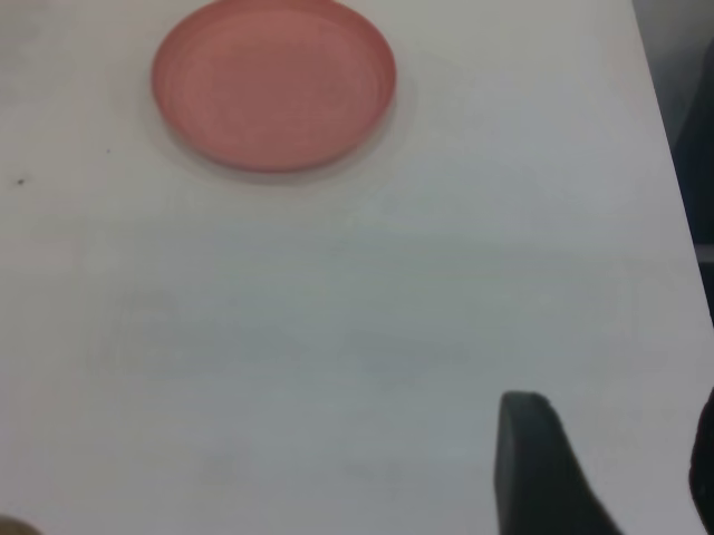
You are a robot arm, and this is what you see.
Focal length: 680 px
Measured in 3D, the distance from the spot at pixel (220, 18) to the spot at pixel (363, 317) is 31.9 cm.
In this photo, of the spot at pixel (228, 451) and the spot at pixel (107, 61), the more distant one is the spot at pixel (107, 61).
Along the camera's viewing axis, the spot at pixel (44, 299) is 48.0 cm out.
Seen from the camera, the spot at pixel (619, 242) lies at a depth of 52.3 cm.
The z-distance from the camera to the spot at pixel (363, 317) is 48.3 cm.
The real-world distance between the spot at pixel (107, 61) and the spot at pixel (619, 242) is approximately 45.5 cm.
